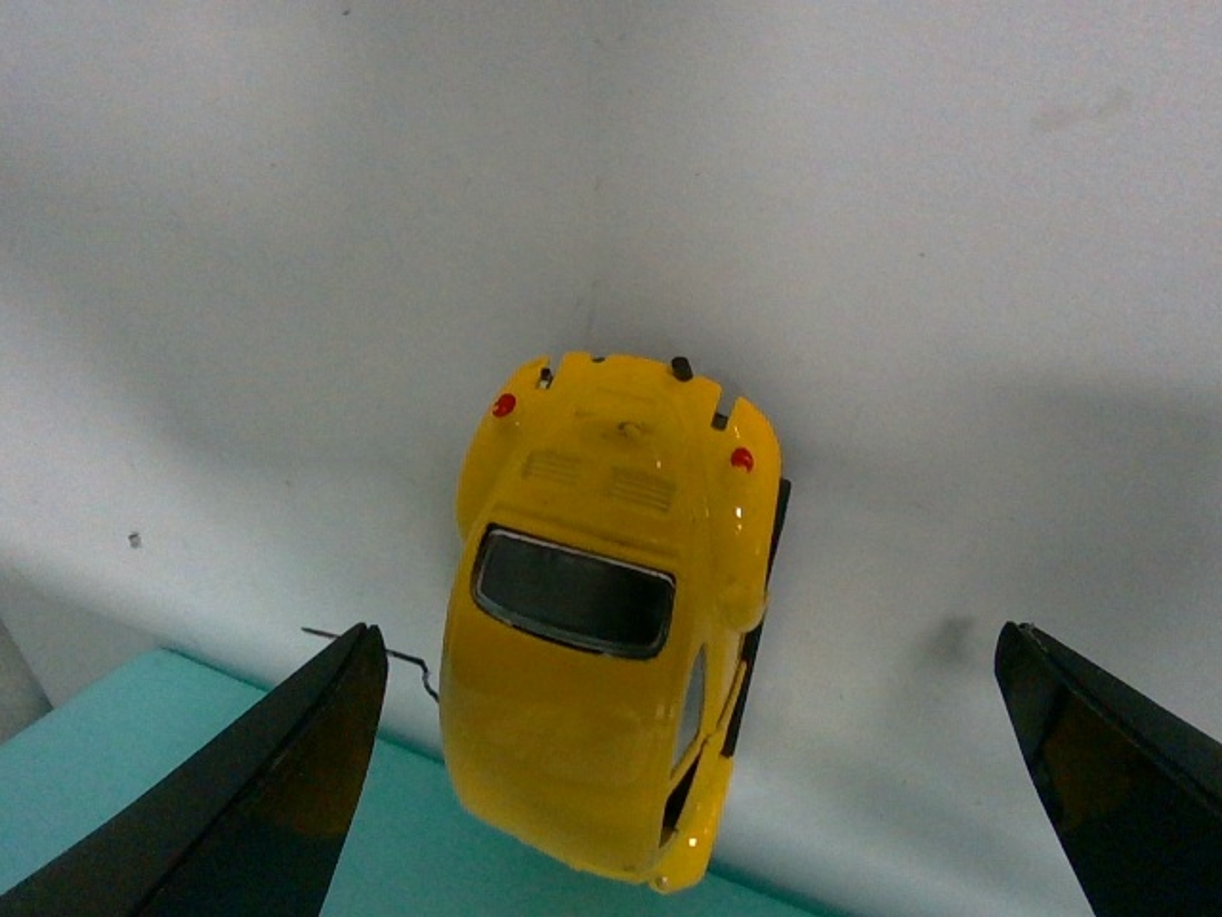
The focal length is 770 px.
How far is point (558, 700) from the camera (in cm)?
9.1
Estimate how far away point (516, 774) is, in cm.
9.7
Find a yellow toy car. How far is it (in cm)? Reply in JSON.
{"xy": [621, 505], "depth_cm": 8.9}
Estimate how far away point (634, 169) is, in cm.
9.7
